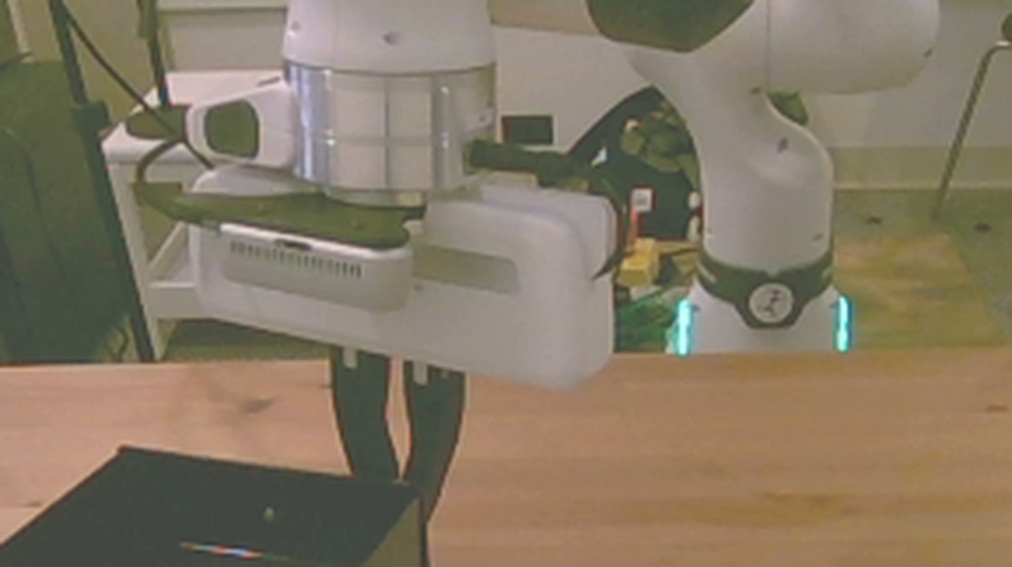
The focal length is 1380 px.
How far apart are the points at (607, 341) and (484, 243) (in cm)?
6.4
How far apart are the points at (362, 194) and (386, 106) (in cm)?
4.1
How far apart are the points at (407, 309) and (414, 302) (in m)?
0.005
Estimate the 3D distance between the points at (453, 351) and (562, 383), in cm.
5.1
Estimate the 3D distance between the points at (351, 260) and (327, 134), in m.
0.064
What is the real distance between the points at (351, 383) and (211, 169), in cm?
10.9
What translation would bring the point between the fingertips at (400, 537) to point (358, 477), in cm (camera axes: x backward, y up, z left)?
1.6, 2.8, 1.7
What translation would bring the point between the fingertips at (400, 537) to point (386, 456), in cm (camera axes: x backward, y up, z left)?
0.5, 3.8, 0.6
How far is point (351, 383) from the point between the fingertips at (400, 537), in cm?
8.1
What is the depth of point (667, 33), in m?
0.563
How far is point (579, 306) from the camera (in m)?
0.541
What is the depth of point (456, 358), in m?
0.576
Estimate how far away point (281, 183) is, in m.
0.571
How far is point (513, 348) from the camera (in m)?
0.561
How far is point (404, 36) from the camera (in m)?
0.517
